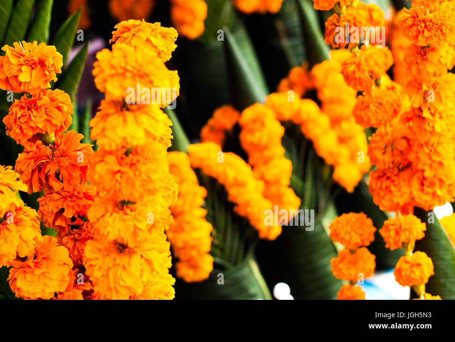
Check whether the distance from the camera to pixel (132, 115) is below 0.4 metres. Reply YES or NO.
NO
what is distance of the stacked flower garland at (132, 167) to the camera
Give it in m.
0.549 metres
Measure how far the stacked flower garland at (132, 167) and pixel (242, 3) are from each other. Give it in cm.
48.5 centimetres
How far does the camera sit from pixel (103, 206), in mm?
562 millimetres
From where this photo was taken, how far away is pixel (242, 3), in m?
0.995 metres
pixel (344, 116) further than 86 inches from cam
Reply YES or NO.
NO
